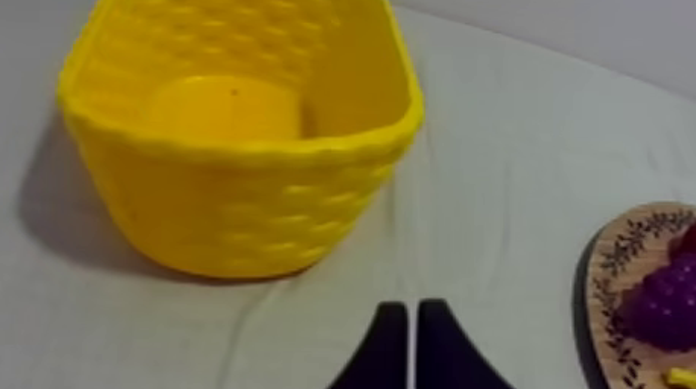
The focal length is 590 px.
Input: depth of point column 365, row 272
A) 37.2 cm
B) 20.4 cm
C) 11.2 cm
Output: A) 37.2 cm
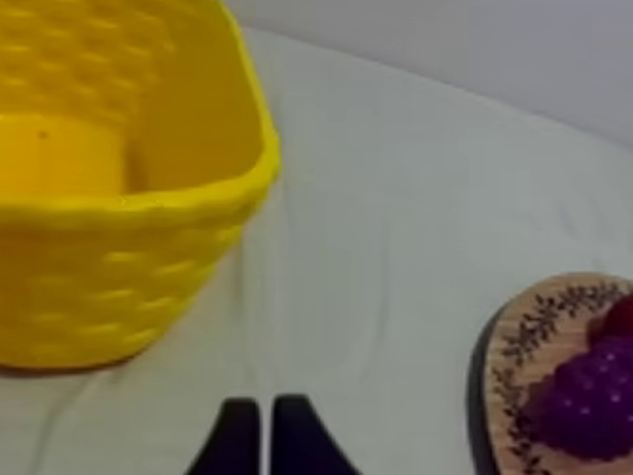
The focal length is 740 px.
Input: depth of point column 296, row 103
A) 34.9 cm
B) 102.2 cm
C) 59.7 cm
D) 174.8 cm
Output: C) 59.7 cm
